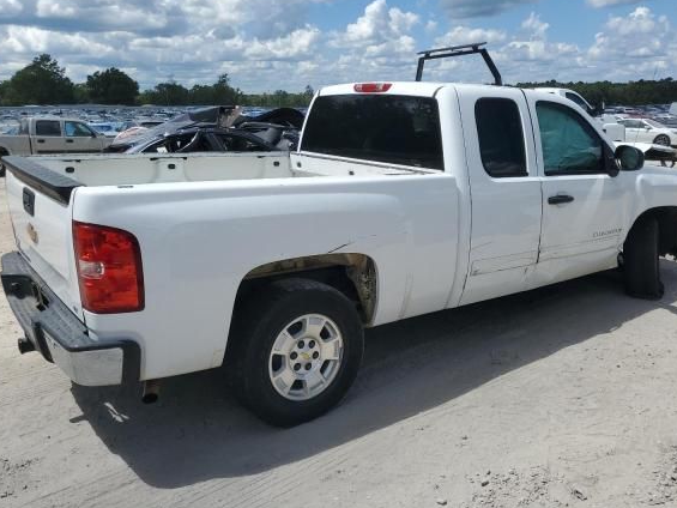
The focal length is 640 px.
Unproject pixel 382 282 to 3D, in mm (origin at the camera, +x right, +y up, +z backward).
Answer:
(266, -169, -3839)

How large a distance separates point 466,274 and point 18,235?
2.95m

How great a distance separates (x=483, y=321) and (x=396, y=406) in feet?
5.66

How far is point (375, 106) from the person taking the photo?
482 cm

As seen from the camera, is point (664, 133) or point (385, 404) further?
point (664, 133)

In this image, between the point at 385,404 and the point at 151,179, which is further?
the point at 151,179

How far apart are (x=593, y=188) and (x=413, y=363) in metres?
2.03

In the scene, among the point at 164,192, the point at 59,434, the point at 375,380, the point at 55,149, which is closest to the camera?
the point at 164,192

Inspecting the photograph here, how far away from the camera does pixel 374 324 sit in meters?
4.00

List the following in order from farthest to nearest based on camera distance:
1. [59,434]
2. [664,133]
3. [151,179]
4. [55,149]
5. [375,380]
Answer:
[664,133], [55,149], [151,179], [375,380], [59,434]

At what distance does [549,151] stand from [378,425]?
8.21 ft

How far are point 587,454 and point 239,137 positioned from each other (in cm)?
875

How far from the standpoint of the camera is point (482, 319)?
5.45 m

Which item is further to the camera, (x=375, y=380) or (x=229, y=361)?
(x=375, y=380)

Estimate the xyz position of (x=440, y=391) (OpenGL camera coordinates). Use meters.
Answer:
(0.66, -0.89, -4.15)

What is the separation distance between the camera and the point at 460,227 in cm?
410

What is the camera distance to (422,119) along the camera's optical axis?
442 centimetres

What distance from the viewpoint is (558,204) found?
4738mm

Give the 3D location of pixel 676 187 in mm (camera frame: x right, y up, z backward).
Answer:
(3165, 623, -5959)

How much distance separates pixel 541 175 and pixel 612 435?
1.93 metres

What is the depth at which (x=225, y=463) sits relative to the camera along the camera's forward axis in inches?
133

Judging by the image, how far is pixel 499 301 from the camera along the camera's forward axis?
590 cm

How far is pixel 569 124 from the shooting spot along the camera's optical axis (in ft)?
16.5
